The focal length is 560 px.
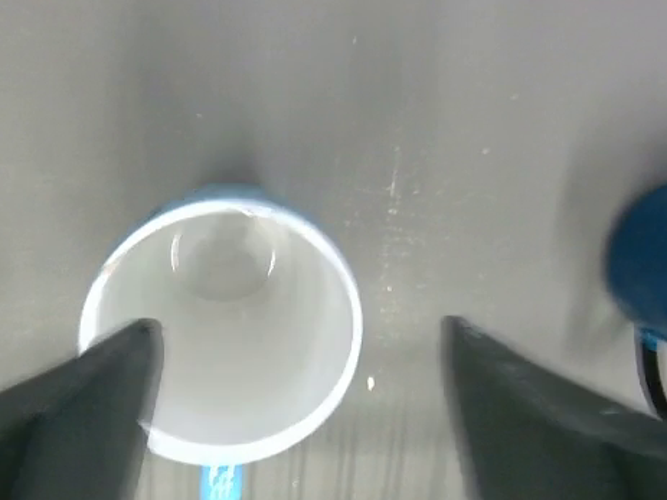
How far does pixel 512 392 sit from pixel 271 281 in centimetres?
17.6

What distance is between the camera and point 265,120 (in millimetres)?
246

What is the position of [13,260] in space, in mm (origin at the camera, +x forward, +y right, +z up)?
(240, -142, -4)

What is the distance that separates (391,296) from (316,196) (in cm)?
6.2

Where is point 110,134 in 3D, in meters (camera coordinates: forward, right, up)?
(0.235, -0.095, 0.049)

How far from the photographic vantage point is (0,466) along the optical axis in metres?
0.069

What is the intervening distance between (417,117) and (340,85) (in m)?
0.038

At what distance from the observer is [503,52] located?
0.847 ft

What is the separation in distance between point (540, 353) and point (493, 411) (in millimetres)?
212

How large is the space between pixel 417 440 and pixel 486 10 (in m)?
0.214

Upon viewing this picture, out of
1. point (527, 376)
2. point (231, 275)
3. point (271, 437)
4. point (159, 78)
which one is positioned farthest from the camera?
point (231, 275)

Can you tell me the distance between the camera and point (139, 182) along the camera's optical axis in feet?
0.793

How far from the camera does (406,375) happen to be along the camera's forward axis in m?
0.291

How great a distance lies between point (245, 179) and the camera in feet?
0.822

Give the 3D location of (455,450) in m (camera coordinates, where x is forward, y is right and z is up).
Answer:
(0.308, 0.066, -0.109)

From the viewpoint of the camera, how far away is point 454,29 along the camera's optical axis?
25.1cm

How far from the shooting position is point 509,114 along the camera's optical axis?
0.266 meters

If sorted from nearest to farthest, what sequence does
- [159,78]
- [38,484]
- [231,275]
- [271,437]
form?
[38,484] < [271,437] < [159,78] < [231,275]

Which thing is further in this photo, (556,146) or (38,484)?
(556,146)

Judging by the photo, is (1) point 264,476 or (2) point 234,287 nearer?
(2) point 234,287

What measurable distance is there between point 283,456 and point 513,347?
0.133 meters

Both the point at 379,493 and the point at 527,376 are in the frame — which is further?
the point at 379,493

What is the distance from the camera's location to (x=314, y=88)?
0.808ft
